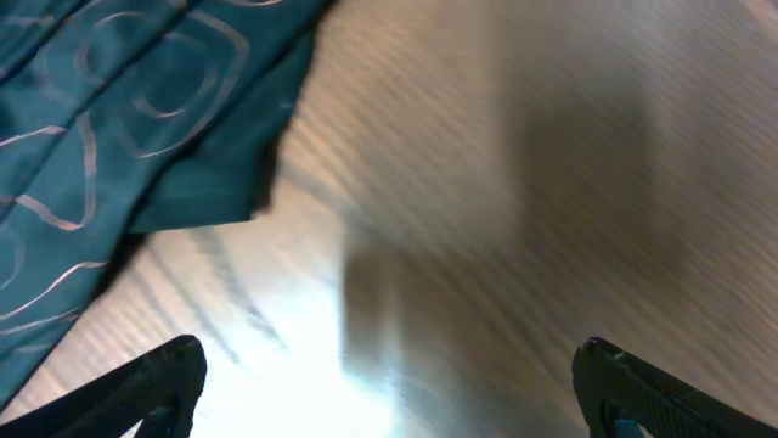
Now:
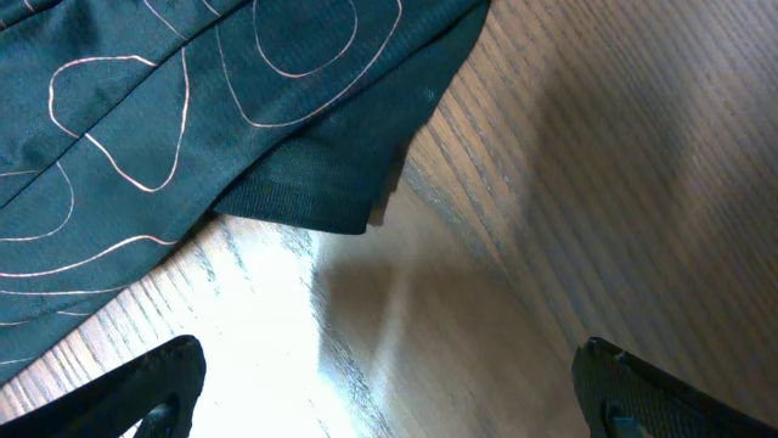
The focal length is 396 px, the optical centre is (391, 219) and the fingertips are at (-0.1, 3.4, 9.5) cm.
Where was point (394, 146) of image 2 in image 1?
[261, 150]
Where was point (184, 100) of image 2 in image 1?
[90, 151]
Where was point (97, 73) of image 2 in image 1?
[19, 148]
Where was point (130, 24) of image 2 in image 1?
[37, 107]
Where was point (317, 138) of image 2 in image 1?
[197, 156]
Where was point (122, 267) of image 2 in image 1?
[68, 293]
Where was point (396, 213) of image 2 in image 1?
[280, 201]
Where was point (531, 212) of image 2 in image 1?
[388, 176]
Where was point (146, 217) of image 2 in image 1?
[80, 248]
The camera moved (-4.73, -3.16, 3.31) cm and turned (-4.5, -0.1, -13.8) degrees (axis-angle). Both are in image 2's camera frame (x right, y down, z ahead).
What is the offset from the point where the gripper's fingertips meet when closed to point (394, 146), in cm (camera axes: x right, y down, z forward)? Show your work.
Same point in image 1: (261, 150)
Lens distortion: small
Corrected for the turn = (261, 150) rotated by (4.5, 0.1, 13.8) degrees = (284, 88)
Disparity in x = 284 - 394 = -110 px
Pixels from centre = 284 - 391 = -107 px
Depth = (focal length * move right - pixels from centre * move ahead) / disparity = (396 * (-4.73) - (-107) * 3.31) / (-110) = (-1873.08 - (-354.17)) / (-110) = -1518.91 / (-110) = 13.8 cm
Right of the camera = (x - centre x) * depth / focal length = (394 - 391) * 13.8 / 396 = 0.1 cm
Down from the camera = (y - centre y) * depth / focal length = (146 - 219) * 13.8 / 396 = -2.5 cm
From the fingertips = (right, down, depth) - fingertips = (0.1, -2.5, 13.8) - (-0.1, 3.4, 9.5) = (0.2, -5.9, 4.3) cm
Is that point where the fingertips would close? no
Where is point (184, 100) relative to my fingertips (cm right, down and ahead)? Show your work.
Same point in image 1: (90, 151)
Lens distortion: small
Corrected for the turn = (90, 151) rotated by (4.5, 0.1, 13.8) degrees = (113, 47)
Disparity in x = 113 - 184 = -71 px
Pixels from centre = 113 - 391 = -278 px
Depth = (focal length * move right - pixels from centre * move ahead) / disparity = (396 * (-4.73) - (-278) * 3.31) / (-71) = (-1873.08 - (-920.18)) / (-71) = -952.9 / (-71) = 13.4 cm
Right of the camera = (x - centre x) * depth / focal length = (184 - 391) * 13.4 / 396 = -7.0 cm
Down from the camera = (y - centre y) * depth / focal length = (100 - 219) * 13.4 / 396 = -4.0 cm
From the fingertips = (right, down, depth) - fingertips = (-7.0, -4.0, 13.4) - (-0.1, 3.4, 9.5) = (-6.9, -7.4, 3.9) cm
Is that point where the fingertips would close? no
